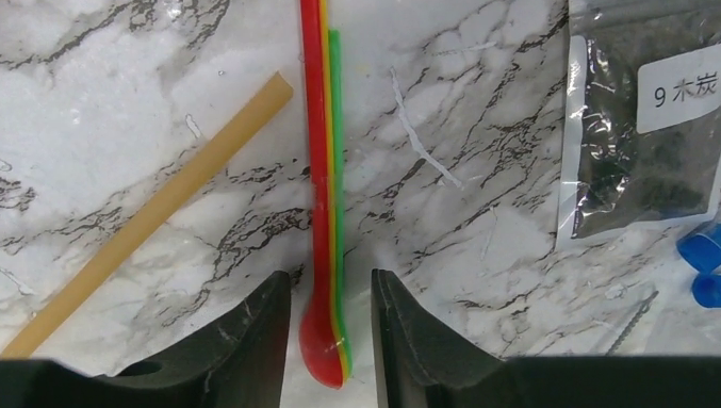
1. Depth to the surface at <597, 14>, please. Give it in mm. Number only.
127
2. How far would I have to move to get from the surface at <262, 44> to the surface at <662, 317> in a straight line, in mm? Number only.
184
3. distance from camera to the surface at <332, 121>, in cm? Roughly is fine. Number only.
13
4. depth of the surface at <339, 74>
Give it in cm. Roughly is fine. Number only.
12
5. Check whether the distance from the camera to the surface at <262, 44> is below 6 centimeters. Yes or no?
no
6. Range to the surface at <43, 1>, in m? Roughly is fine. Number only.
0.11
